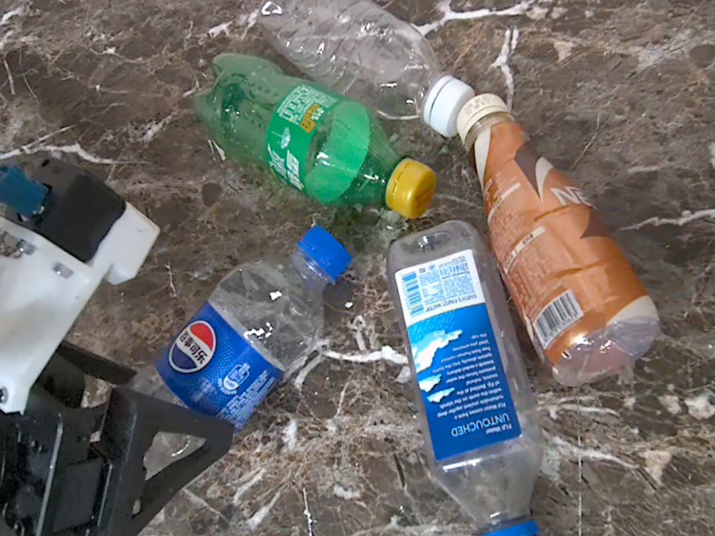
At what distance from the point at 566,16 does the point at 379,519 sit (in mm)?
318

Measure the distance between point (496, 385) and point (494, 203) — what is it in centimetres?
9.3

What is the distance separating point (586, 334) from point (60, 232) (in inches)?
8.56

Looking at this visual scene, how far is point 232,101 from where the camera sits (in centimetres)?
36.7

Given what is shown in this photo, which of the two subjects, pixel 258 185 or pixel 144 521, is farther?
pixel 258 185

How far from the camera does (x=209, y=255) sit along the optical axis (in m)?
0.406

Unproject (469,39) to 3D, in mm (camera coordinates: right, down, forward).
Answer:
(79, -147, 397)

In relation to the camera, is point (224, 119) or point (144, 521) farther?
point (224, 119)

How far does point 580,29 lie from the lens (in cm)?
37.1

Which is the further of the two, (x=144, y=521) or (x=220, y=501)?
(x=220, y=501)

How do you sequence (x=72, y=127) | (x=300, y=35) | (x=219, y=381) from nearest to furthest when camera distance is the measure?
(x=219, y=381)
(x=300, y=35)
(x=72, y=127)

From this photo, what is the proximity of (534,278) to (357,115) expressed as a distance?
14.0 centimetres

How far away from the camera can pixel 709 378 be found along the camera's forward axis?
0.915 feet

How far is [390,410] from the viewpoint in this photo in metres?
0.329

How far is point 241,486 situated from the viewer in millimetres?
344

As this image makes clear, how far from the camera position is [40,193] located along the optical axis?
24.2cm

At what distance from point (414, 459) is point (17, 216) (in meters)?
0.211

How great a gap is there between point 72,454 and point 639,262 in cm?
28.2

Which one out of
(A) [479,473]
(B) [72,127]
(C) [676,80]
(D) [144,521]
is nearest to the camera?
(A) [479,473]

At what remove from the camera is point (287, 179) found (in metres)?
0.356

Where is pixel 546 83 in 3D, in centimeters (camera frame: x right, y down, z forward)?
(12.3, -11.2, 36.6)

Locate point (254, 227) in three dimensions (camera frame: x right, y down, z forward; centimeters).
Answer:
(-6.5, -2.5, 40.2)

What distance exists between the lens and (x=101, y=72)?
499 millimetres
